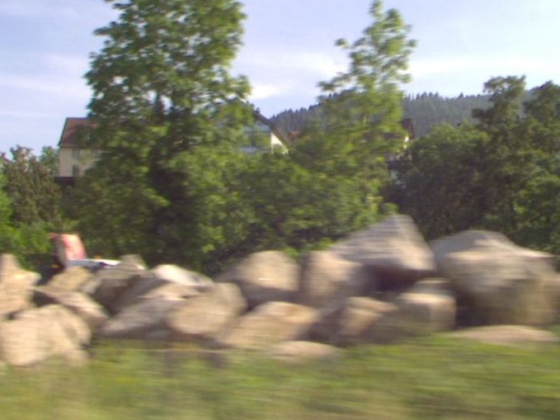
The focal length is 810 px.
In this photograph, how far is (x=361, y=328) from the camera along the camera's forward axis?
27.3 feet

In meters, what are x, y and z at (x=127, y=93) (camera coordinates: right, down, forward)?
(-5.65, -4.14, 30.69)

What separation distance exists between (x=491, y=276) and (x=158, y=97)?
26.7 m

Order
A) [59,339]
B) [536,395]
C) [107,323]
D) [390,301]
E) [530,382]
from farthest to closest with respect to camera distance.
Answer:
[107,323]
[59,339]
[390,301]
[530,382]
[536,395]

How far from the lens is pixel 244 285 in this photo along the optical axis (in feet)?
32.3

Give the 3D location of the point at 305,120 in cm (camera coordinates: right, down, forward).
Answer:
(93, -299, 2867)

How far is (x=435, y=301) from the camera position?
23.8ft

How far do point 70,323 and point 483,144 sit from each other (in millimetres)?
68631

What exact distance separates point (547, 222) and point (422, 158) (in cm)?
1474

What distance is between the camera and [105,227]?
34676 millimetres

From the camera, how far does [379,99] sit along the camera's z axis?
2955 centimetres

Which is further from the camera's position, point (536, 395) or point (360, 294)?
point (360, 294)

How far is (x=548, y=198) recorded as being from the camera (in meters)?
60.9

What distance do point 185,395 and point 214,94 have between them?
26869 millimetres

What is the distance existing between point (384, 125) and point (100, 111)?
11080 mm

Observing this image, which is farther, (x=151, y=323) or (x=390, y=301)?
(x=151, y=323)

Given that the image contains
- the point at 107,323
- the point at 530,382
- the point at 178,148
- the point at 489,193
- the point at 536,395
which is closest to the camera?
the point at 536,395

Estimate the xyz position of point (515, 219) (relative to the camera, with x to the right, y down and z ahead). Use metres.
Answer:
(17.84, 0.73, 60.48)

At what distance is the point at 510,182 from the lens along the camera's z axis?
64952mm

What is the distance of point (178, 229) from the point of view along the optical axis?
3134 cm

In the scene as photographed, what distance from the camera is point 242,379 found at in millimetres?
5804

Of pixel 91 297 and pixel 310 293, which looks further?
pixel 91 297

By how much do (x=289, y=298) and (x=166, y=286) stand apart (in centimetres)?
179
